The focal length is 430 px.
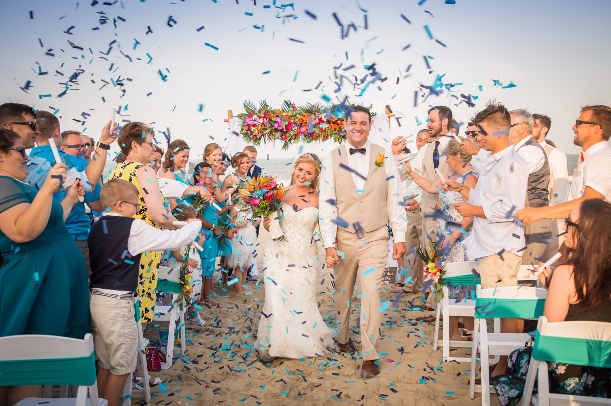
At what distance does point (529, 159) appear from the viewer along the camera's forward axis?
4.98 meters

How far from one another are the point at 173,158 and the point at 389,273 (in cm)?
446

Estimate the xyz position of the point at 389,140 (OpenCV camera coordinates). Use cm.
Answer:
(216, -162, 1116)

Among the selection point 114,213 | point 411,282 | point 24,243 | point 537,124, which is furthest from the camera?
point 411,282

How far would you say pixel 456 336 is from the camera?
209 inches

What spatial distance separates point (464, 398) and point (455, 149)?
9.76 ft

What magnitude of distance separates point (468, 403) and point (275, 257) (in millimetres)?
2529

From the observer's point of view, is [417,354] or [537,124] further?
[537,124]

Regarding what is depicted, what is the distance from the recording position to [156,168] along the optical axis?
7.17m

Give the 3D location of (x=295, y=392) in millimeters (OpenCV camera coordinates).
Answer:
(-100, 1847, 4227)

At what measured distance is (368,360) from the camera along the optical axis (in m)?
4.59

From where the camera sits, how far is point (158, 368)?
15.0 feet

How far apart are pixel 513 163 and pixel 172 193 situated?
425 cm

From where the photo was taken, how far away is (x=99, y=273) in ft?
11.3

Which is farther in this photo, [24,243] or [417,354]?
[417,354]

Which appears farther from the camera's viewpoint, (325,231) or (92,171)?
(325,231)

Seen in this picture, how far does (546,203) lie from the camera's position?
207 inches

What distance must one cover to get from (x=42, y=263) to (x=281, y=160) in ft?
190

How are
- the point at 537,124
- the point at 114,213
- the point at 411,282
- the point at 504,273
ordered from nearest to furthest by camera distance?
the point at 114,213 < the point at 504,273 < the point at 537,124 < the point at 411,282

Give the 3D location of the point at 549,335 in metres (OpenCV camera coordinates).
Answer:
(1.47, 0.80, 2.62)

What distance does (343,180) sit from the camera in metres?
4.95

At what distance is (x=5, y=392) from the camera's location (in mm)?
2939

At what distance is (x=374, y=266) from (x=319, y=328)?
102 cm
